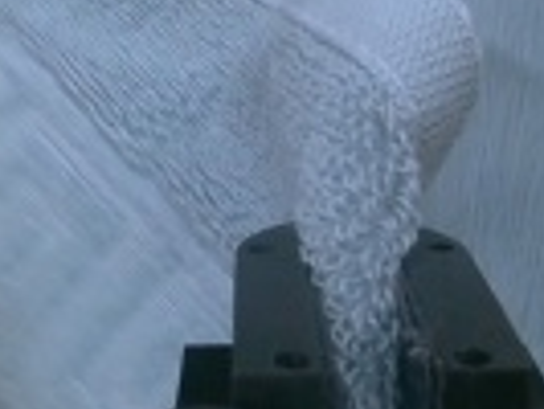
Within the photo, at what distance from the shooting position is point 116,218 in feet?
0.53

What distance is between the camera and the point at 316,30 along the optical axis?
0.13 meters

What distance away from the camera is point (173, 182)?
160 mm

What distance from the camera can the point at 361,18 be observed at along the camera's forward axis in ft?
0.41

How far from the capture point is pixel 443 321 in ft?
0.27

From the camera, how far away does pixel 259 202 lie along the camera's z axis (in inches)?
5.84

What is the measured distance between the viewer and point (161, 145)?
164 mm

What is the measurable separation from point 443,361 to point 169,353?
72mm

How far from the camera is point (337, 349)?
9.1 centimetres

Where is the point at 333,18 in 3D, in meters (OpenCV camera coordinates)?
(0.009, -0.026, 0.128)

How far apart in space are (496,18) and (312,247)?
3.84 inches

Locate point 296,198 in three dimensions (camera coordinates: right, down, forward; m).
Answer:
(0.003, -0.001, 0.114)

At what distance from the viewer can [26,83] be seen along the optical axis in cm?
17.7

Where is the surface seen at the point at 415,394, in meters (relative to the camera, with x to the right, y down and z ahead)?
(0.013, 0.018, 0.082)

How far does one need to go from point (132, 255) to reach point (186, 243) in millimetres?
10
